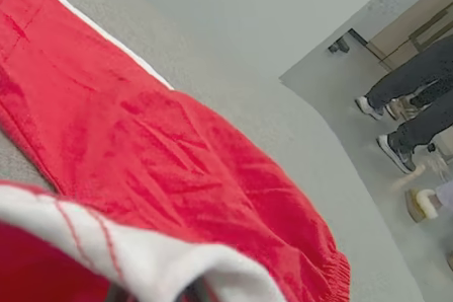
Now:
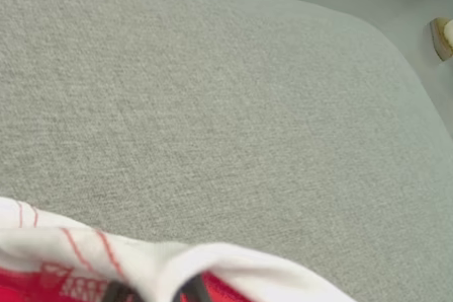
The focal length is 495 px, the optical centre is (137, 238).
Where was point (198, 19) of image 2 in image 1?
[153, 8]
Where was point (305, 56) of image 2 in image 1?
[225, 60]
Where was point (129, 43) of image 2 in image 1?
out of view
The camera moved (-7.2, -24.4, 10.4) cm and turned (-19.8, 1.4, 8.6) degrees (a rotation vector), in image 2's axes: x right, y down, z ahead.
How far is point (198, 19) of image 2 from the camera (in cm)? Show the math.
Match in image 1: (153, 8)
Lens distortion: small
With the camera's turn undone = (153, 8) rotated by (19.8, -1.4, -8.6) degrees = (84, -250)
Shift in y = -250 − 19 = -269 px
Pixels from centre = -250 − 238 = -488 px
Depth = (focal length × move down − pixels from centre × move ahead) / shift = (495 × (-24.4) − (-488) × 10.4) / (-269) = (-12078 − (-5075.2)) / (-269) = -7002.8 / (-269) = 26.0 cm
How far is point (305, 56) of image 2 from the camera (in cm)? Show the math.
Match in image 1: (225, 60)
Lens distortion: small
With the camera's turn undone = (225, 60) rotated by (19.8, -1.4, -8.6) degrees = (182, -183)
Shift in y = -183 − 56 = -239 px
Pixels from centre = -183 − 238 = -421 px
Depth = (focal length × move down − pixels from centre × move ahead) / shift = (495 × (-24.4) − (-421) × 10.4) / (-239) = (-12078 − (-4378.4)) / (-239) = -7699.6 / (-239) = 32.2 cm
